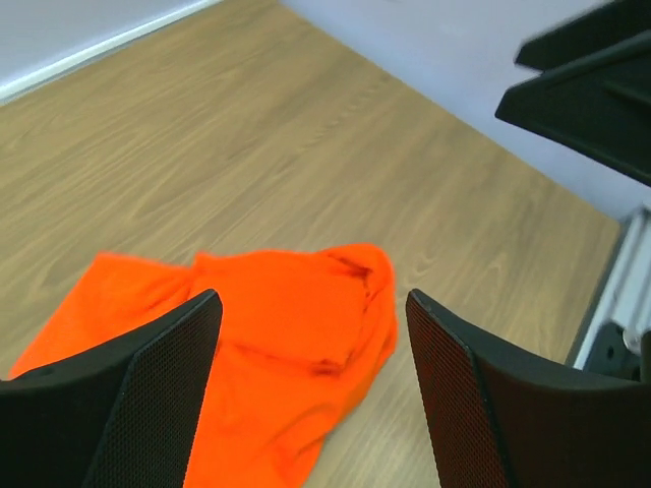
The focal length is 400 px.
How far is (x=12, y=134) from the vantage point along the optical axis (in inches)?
18.07

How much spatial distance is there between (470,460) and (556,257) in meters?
0.503

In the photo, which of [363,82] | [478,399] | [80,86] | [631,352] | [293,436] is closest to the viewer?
[478,399]

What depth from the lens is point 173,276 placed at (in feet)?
1.280

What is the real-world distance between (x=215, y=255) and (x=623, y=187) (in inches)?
22.58

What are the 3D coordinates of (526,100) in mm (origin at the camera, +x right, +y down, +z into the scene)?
(76, -57, 151)

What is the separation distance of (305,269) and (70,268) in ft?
0.773

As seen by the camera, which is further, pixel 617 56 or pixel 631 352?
pixel 631 352

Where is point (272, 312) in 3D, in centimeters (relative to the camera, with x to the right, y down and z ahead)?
(-5.0, 5.7, 35.7)

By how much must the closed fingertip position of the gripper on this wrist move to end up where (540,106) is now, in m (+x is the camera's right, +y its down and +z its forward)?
(0.087, -0.073, 0.000)

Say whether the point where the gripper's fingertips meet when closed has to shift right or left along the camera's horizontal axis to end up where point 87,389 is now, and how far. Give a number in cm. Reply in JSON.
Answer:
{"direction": "left", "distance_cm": 3.6}

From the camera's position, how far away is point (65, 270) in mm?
393

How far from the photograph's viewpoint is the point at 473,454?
0.083 meters

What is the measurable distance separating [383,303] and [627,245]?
38.8cm

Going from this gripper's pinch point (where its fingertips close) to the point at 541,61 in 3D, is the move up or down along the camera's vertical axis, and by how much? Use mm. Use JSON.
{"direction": "up", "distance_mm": 123}

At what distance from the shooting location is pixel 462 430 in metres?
0.089

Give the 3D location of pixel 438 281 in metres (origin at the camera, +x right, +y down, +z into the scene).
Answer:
(0.129, 0.037, 0.463)

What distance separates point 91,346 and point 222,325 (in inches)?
4.89

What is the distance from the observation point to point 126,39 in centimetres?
56.9

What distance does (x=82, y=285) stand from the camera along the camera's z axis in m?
0.385

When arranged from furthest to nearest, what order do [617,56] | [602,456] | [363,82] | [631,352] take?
[363,82] → [631,352] → [617,56] → [602,456]

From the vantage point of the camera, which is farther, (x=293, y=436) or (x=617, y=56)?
(x=293, y=436)

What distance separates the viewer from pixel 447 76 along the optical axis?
0.622 metres

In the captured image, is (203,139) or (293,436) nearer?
(293,436)

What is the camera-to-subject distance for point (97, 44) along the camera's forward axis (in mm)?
551

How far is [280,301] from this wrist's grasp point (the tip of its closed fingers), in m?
0.220

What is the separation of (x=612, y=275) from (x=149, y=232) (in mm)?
572
